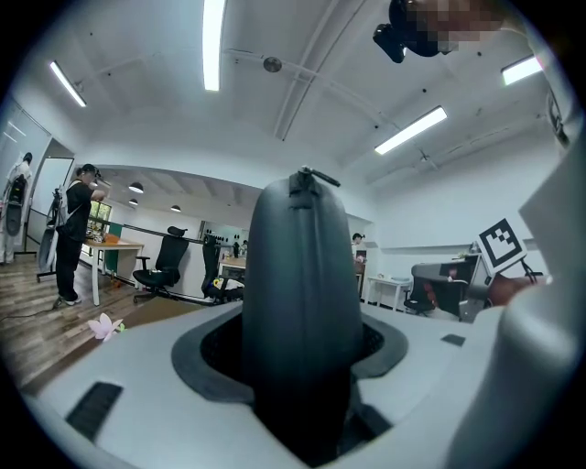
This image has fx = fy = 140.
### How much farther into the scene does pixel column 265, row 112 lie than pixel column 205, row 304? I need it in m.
Approximately 0.31 m.

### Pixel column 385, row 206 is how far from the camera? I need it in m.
Approximately 3.07 m.

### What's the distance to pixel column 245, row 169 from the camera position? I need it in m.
Approximately 2.35 m.

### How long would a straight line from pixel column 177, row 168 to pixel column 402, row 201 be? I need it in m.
Approximately 4.71 m.

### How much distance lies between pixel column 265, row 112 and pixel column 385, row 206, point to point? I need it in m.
Approximately 3.44 m.

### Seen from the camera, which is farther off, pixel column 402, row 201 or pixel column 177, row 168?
Pixel column 402, row 201.

